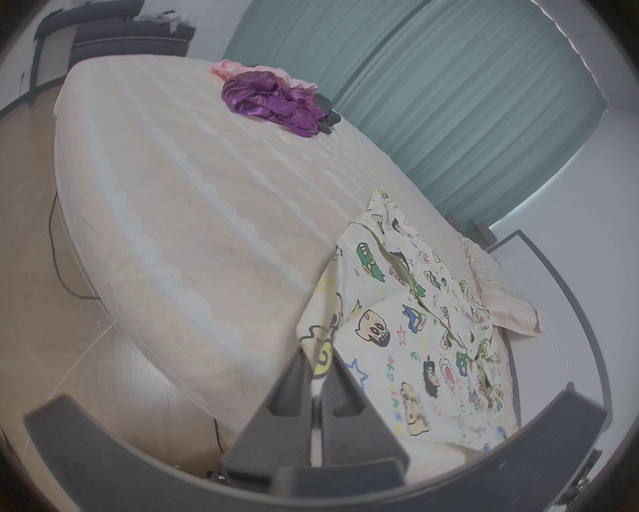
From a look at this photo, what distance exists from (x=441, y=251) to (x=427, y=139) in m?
1.209

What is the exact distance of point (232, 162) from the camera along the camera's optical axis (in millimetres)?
195

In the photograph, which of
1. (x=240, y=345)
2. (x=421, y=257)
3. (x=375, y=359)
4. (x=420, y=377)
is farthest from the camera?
(x=421, y=257)

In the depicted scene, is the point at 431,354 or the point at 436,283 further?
the point at 436,283

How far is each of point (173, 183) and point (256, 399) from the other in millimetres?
194

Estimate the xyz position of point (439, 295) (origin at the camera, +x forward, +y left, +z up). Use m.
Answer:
(0.313, -0.234, -0.078)

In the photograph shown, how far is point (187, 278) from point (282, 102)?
41.3cm

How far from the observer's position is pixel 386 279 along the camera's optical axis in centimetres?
21.3

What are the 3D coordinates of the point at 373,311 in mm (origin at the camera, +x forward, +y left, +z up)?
(168, -52, -54)

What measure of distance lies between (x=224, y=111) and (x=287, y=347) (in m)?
0.386

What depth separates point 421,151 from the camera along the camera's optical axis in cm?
125.2

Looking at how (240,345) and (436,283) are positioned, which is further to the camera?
(436,283)

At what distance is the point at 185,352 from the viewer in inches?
3.77

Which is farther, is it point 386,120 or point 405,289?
point 386,120

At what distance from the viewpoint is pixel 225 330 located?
4.26 inches

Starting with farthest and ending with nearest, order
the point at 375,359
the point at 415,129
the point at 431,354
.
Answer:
the point at 415,129
the point at 431,354
the point at 375,359

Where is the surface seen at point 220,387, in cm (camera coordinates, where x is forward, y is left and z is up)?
(9.8, 6.7, -9.1)

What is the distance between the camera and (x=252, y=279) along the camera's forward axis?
0.449 feet

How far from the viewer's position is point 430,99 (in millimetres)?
990

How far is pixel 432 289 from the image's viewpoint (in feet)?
1.007

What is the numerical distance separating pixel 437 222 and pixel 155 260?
42.05 inches

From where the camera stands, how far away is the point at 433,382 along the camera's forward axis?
17.3 centimetres

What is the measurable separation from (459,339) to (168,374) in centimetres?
41.6
